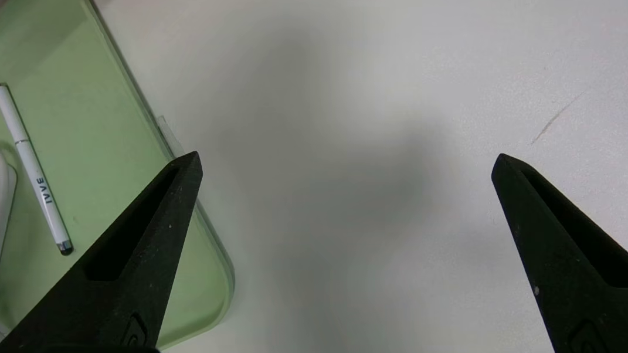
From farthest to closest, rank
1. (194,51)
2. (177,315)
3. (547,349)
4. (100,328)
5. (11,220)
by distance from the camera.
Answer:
(11,220) → (177,315) → (194,51) → (547,349) → (100,328)

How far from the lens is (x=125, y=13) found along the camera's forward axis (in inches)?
10.00

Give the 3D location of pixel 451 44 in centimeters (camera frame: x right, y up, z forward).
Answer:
(7.1, 6.8, 19.7)

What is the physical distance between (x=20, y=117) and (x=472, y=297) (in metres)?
0.343

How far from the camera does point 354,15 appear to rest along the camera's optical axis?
210 mm

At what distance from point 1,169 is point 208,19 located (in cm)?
19.8

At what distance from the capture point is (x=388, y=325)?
0.224m

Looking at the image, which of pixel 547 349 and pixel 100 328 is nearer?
pixel 100 328

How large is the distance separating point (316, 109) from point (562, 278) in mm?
162

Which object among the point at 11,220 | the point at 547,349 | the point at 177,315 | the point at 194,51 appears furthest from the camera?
the point at 11,220

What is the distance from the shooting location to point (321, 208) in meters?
0.228

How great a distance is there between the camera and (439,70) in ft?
0.657

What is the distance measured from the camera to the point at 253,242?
0.245 m

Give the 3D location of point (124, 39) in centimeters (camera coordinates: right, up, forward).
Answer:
(-12.8, 9.3, 25.7)

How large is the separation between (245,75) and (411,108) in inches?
3.98

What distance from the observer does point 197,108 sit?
0.246m

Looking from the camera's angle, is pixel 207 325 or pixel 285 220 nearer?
pixel 285 220

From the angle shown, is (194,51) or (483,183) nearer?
(483,183)

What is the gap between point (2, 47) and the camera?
0.943 ft

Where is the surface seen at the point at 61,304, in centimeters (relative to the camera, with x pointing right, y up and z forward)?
(-4.4, -2.2, 6.6)

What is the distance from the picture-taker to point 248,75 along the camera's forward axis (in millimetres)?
233

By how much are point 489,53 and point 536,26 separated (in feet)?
0.077

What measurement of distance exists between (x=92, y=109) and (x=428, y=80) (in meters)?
0.228
